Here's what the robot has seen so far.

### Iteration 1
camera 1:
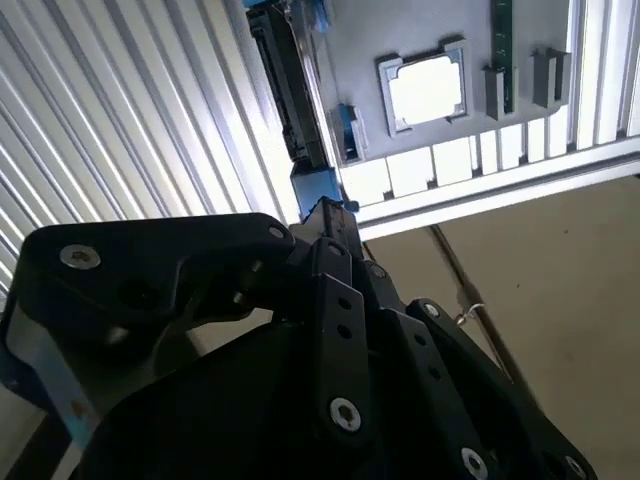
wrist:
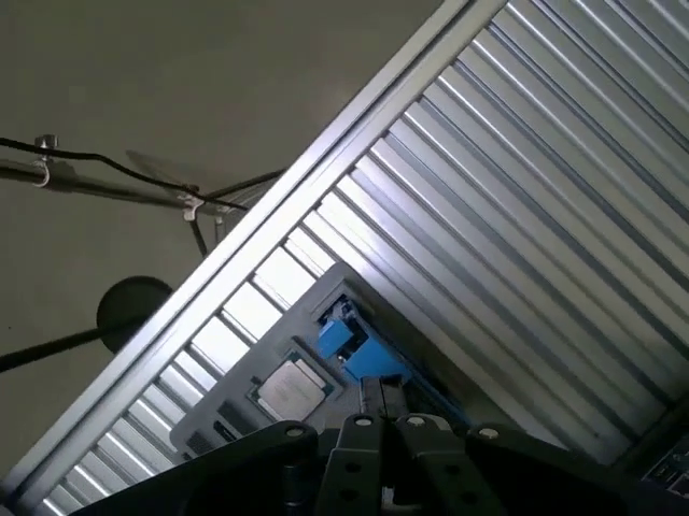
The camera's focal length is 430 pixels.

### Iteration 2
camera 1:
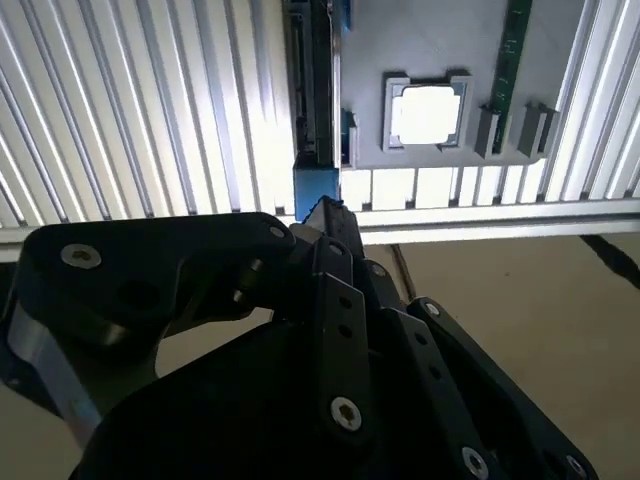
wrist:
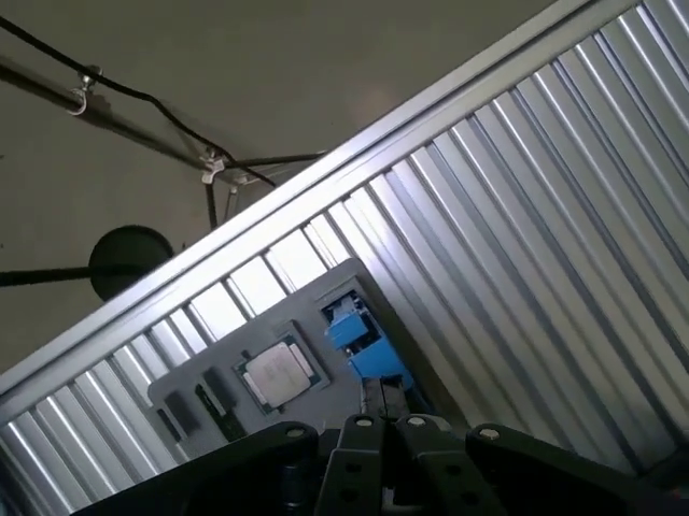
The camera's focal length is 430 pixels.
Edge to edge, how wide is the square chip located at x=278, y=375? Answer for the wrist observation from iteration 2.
The square chip located at x=278, y=375 measures 0.047 m across.

